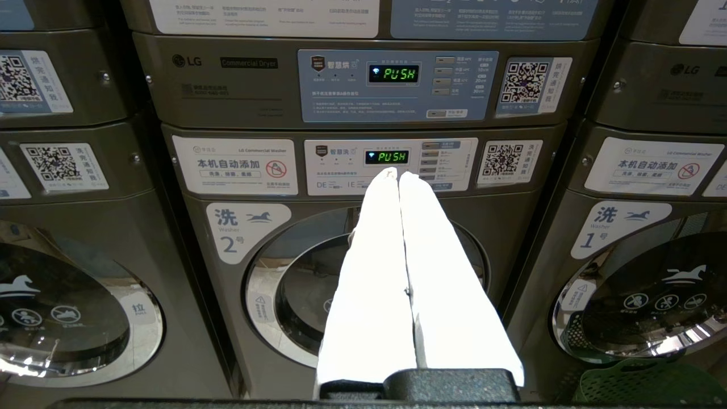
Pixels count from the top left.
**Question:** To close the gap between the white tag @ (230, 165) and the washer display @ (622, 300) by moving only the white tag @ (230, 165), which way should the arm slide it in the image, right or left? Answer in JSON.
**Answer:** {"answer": "right"}

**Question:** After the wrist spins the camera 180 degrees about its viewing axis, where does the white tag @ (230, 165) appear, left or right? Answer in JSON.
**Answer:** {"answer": "right"}

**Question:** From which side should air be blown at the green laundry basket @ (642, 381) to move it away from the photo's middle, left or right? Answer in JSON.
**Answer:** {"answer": "left"}

